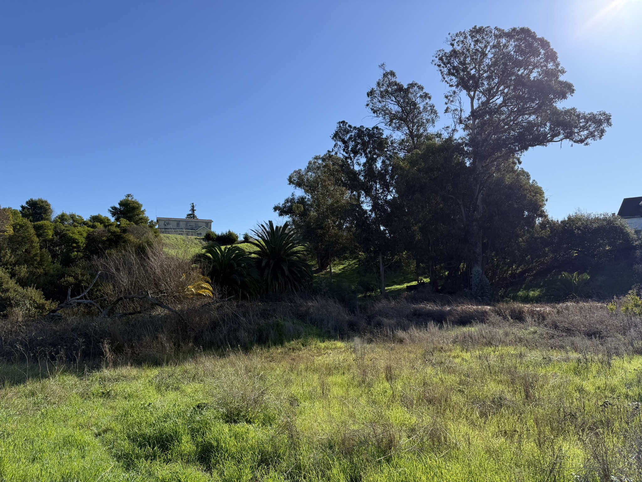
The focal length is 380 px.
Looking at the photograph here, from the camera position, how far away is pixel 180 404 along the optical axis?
4.75 m

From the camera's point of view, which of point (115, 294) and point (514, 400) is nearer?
point (514, 400)

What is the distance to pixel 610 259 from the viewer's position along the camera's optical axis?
21.4 meters

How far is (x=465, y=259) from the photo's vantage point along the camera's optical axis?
67.9ft

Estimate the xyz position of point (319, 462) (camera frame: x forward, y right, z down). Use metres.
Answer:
(3.27, -0.01, 1.90)

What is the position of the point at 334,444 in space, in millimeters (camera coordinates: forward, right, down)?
(3562, 128, 1899)

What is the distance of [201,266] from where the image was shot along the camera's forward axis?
51.3 ft

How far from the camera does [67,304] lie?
11.0 m

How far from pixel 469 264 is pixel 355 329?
1189 cm

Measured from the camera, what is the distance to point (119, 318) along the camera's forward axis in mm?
10320

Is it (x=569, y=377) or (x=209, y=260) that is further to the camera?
(x=209, y=260)

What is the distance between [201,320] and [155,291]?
3890 mm

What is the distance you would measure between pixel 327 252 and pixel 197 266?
12350mm

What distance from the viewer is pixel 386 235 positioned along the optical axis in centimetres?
2247

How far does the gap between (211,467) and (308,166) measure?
27.9 m

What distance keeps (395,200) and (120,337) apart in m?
16.5

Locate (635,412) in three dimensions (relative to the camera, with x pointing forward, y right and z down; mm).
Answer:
(4117, 3401, 1856)

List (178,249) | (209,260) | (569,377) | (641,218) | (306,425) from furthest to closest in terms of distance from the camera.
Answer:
(641,218), (178,249), (209,260), (569,377), (306,425)

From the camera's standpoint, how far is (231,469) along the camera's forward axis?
10.5ft

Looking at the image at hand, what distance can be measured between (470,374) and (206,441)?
13.6ft

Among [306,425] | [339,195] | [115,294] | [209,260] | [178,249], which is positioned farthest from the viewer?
[339,195]

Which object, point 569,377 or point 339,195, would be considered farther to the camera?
point 339,195

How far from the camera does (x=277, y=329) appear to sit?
1065 centimetres
